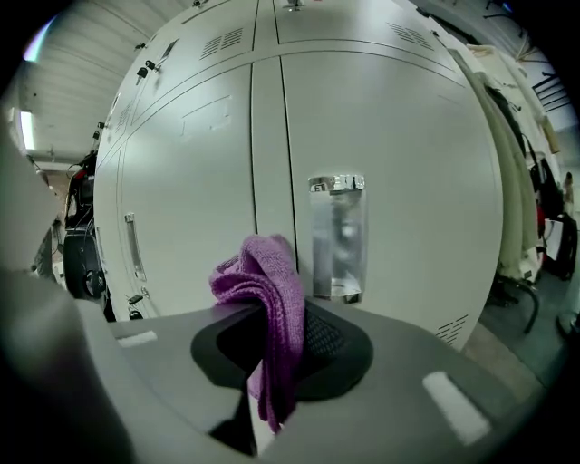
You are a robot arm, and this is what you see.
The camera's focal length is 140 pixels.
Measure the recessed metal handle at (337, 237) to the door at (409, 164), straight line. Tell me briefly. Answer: 86 millimeters
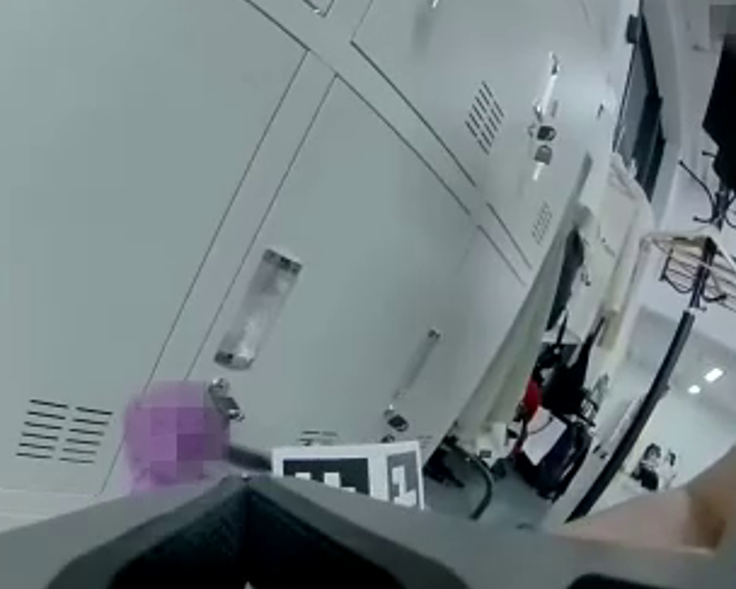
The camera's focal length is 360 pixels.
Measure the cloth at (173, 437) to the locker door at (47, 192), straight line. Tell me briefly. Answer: 193 millimeters
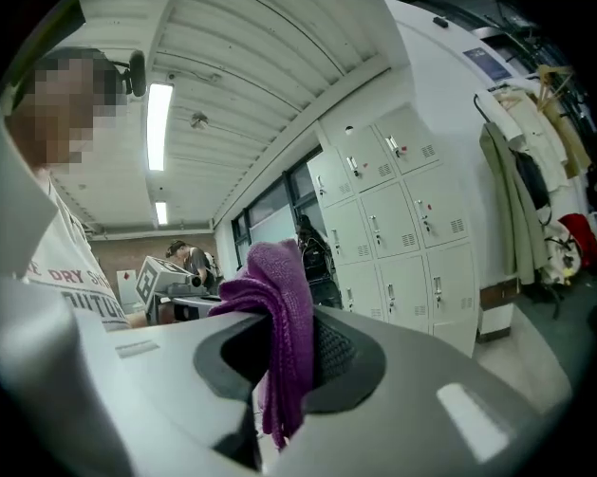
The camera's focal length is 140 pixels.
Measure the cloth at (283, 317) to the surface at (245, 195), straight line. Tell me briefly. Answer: 3283 millimeters
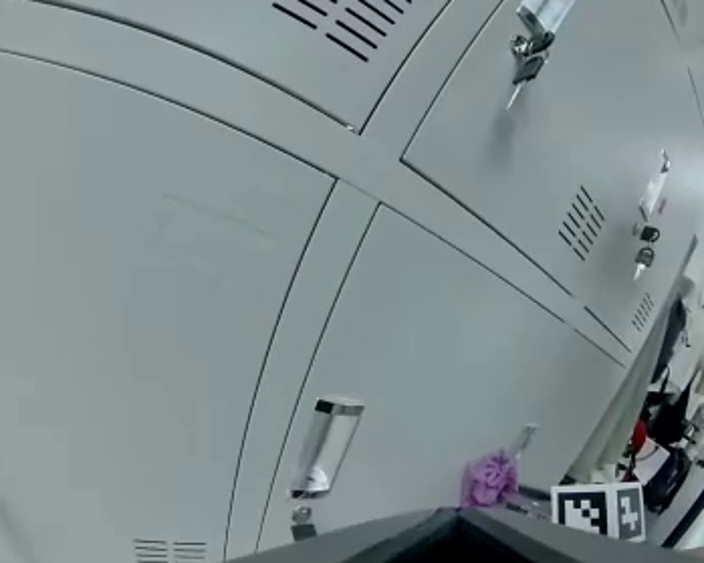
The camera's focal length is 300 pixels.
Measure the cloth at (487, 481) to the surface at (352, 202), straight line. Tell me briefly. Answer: 333 millimeters
